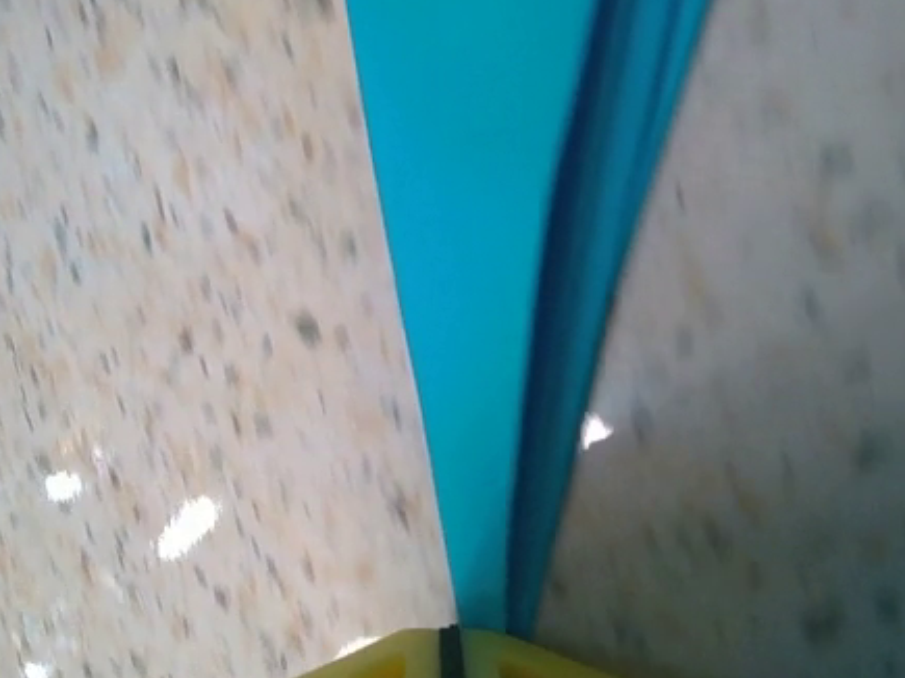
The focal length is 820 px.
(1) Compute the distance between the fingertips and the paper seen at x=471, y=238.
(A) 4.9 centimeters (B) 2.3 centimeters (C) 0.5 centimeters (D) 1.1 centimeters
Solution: (A)
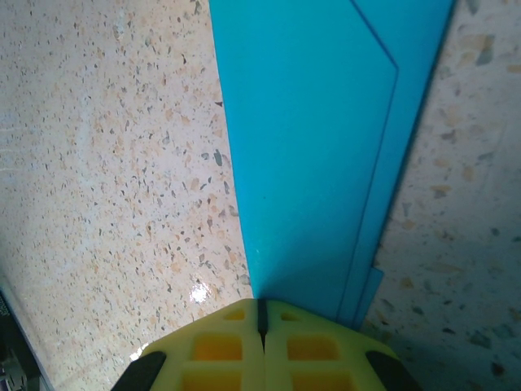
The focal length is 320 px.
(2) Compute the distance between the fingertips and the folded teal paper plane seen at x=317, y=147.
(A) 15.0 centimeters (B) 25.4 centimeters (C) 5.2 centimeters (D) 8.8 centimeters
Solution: (C)
